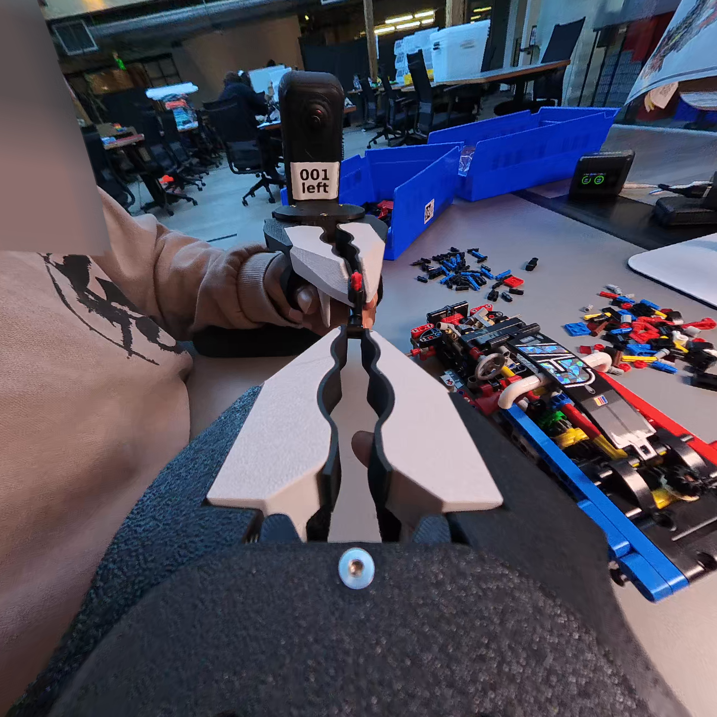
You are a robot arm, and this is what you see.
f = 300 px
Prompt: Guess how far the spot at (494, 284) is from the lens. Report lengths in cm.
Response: I'd say 36.8 centimeters.

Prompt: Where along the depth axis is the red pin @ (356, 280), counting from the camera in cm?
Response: That's 14.4 centimeters.

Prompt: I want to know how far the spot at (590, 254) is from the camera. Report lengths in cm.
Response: Somewhere near 39.2 centimeters.

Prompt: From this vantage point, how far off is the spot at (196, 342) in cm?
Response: Approximately 35.6 centimeters.

